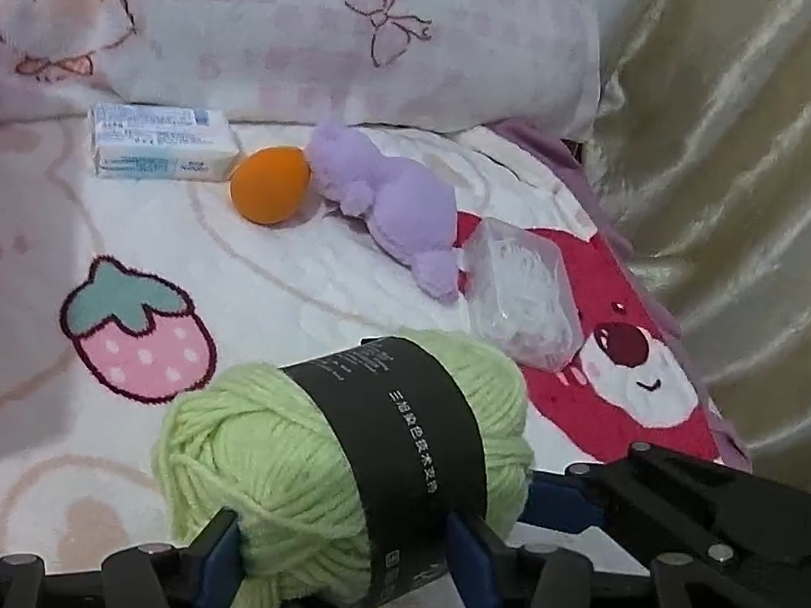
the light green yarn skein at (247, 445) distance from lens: 145 mm.
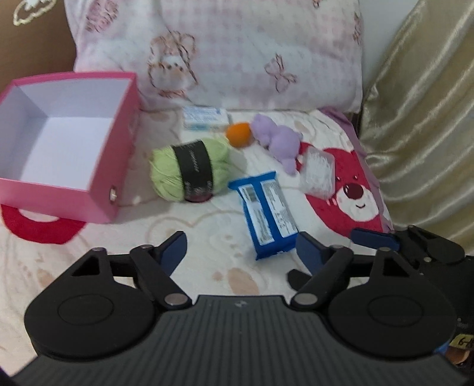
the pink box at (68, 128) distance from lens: 317 mm.
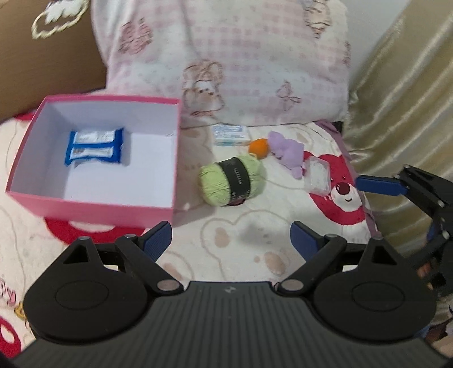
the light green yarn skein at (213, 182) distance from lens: 348 mm.
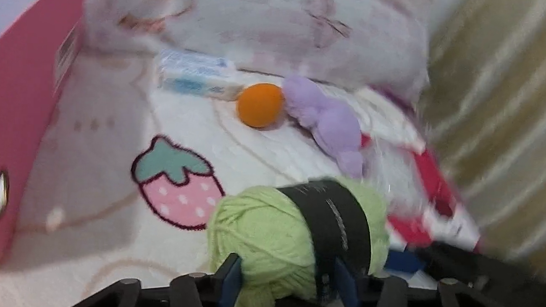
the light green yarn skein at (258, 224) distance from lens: 151 mm.
